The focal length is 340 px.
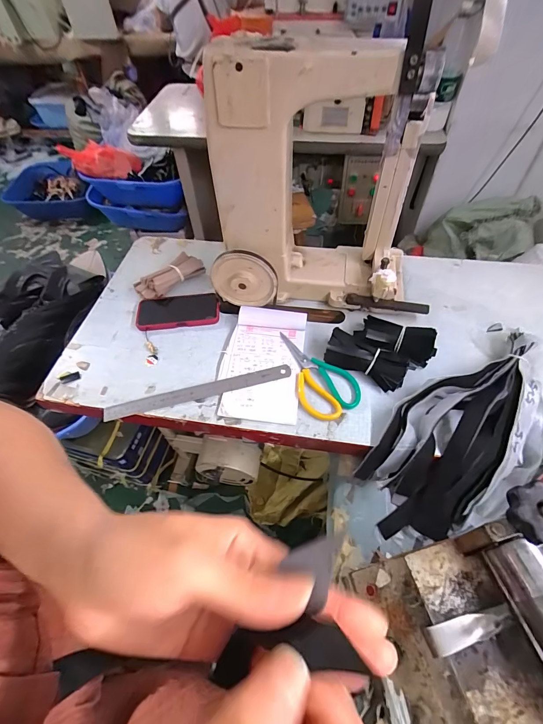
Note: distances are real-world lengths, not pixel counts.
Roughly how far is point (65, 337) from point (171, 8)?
206.2cm

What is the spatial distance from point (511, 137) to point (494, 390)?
4.357 feet

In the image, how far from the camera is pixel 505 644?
287 mm

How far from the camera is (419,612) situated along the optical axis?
35.5cm

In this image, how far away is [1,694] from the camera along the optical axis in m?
0.190

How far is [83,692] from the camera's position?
1.058ft

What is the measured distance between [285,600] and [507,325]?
0.735 metres

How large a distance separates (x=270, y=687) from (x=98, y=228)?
102.46 inches

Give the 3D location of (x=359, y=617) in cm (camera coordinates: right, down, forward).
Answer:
(3.9, 11.2, 15.0)

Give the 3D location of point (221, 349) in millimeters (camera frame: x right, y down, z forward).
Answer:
(-94, -24, 642)

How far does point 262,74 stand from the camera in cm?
42.3

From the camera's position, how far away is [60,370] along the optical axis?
0.640 m

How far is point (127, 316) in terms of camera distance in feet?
2.359

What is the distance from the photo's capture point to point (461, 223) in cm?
137.1

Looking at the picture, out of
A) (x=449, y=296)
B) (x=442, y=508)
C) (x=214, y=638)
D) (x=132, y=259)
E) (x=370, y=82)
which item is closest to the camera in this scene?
(x=214, y=638)

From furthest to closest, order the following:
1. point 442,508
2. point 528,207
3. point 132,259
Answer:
1. point 528,207
2. point 132,259
3. point 442,508

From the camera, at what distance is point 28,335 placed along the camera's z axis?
0.959 metres

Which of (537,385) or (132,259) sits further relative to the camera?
(132,259)

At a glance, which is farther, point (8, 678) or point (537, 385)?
point (537, 385)

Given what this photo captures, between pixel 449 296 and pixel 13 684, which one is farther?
pixel 449 296

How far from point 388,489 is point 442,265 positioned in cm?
53.9

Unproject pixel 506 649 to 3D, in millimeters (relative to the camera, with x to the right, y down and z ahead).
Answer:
(197, 241, 286)

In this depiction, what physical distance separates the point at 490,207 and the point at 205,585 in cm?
163.9
